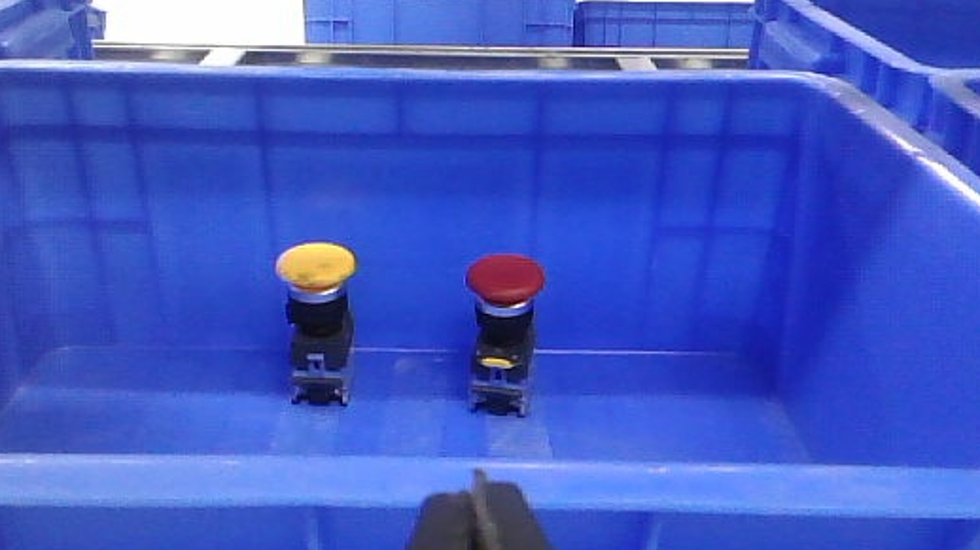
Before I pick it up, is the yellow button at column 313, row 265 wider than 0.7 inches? yes
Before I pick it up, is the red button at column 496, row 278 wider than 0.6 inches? yes
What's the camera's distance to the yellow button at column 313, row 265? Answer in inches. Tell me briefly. Approximately 17.7 inches.
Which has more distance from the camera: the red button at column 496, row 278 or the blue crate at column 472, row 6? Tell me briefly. Farther: the blue crate
